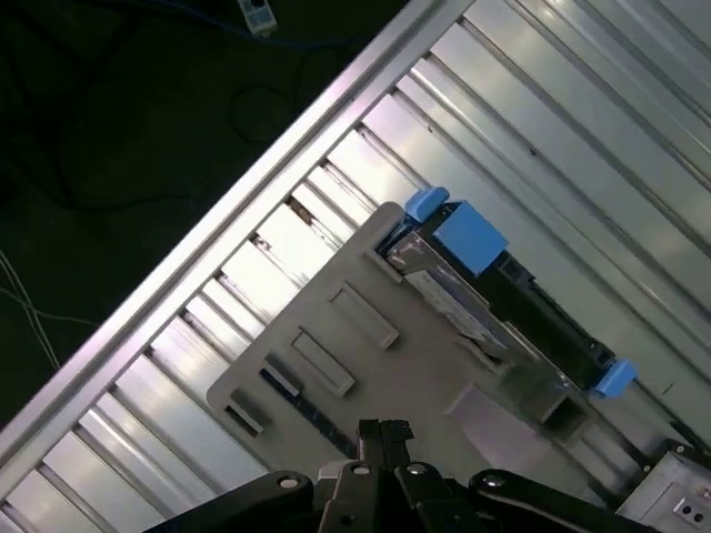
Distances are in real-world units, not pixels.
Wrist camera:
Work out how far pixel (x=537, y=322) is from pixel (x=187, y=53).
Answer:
127.0cm
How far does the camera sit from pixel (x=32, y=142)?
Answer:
116.3cm
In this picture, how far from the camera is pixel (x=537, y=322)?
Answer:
18.8cm
